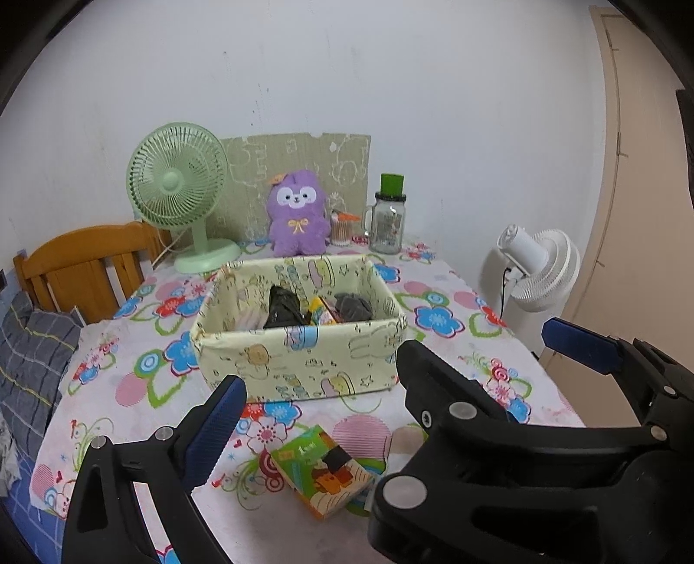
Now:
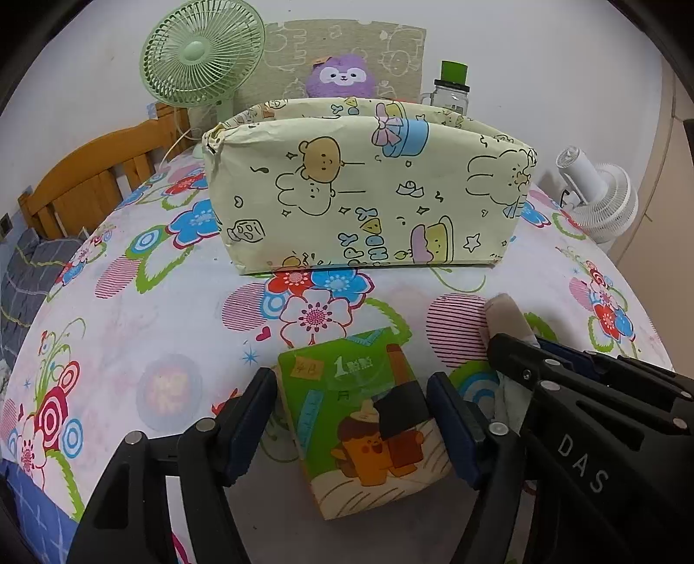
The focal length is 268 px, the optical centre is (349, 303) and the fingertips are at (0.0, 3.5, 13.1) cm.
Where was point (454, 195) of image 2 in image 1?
[343, 361]
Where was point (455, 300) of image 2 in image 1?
[353, 421]
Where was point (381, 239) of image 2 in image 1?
[302, 388]
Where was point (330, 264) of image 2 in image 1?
[275, 400]
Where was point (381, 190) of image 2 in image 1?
[296, 365]
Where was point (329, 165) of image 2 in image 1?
[263, 357]
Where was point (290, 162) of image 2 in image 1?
[241, 356]
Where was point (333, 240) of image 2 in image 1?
[273, 390]
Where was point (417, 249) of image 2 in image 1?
[327, 390]
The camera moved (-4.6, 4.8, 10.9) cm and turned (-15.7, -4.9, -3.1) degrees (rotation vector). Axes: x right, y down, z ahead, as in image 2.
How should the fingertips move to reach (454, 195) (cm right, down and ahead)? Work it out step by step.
In image 1: (343, 361)
Lens distortion: too large to triangulate
Depth by eye ≈ 13.6 cm
Right of the camera ≈ 6.0 cm
Down from the camera ≈ -6.2 cm
From the fingertips = (right, down, depth) - fingertips = (6.0, -6.2, 13.6) - (0.0, 3.5, 13.1) = (6.0, -9.7, 0.5) cm
Between the fingers? no
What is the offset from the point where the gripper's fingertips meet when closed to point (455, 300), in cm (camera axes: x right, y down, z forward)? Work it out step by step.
In image 1: (353, 421)
Lens distortion: too large to triangulate
Depth by eye ≈ 16.1 cm
Right of the camera ≈ 6.7 cm
Down from the camera ≈ -0.2 cm
From the fingertips = (right, down, depth) - fingertips = (6.7, -0.2, 16.1) - (0.0, 3.5, 13.1) = (6.7, -3.7, 3.0) cm
Between the fingers? no
